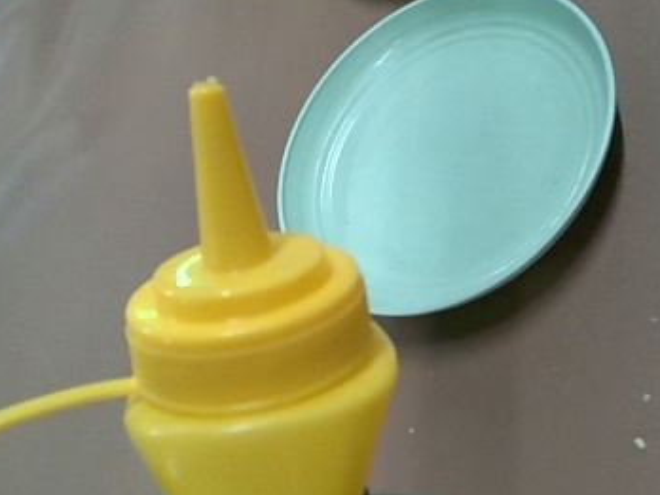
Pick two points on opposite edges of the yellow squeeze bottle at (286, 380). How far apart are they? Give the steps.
Real span ≈ 4.0 cm
Edges: (130, 342), (388, 405)
Span in pixels = √((388 − 130)² + (405 − 342)²) = 266 px
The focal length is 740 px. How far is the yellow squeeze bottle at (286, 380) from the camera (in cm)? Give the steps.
Distance = focal length × real span ÷ span in pixels = 740 × 4.0 ÷ 266 = 11.1 cm
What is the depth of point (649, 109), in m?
0.349
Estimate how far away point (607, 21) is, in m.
0.386
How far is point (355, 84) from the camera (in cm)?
45.8
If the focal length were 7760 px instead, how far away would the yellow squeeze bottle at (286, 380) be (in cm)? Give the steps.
Distance = focal length × real span ÷ span in pixels = 7760 × 4.0 ÷ 266 = 116.7 cm
